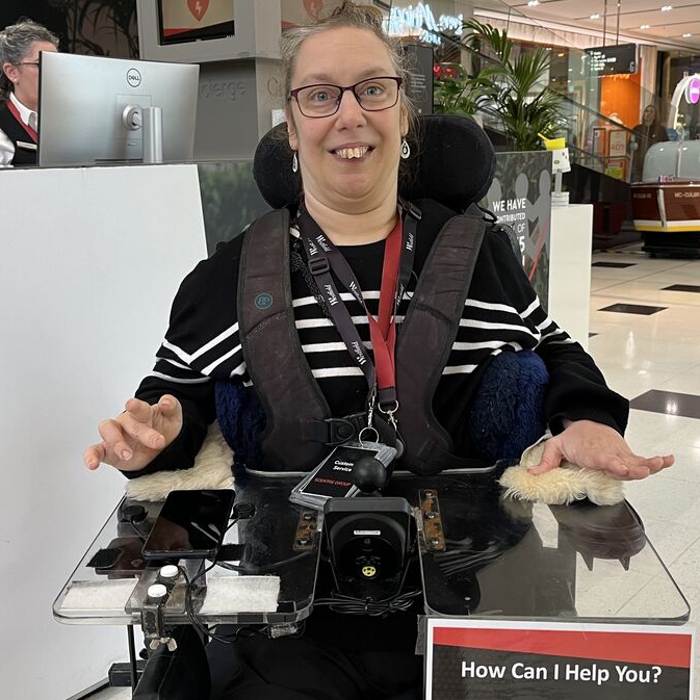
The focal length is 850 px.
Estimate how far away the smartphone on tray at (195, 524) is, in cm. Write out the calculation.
Edges: (147, 555), (234, 492)
Physical size ≈ 12.8 cm
Apparent size = √((234 - 147)² + (555 - 492)²) = 107 px
Depth = focal length × physical size / apparent size = 850 × 12.8 / 107 = 101.7 cm
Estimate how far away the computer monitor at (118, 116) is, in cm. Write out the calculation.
Edges: (37, 111), (196, 111)
Physical size ≈ 39.1 cm
Apparent size = 196 - 37 = 159 px
Depth = focal length × physical size / apparent size = 850 × 39.1 / 159 = 209.0 cm
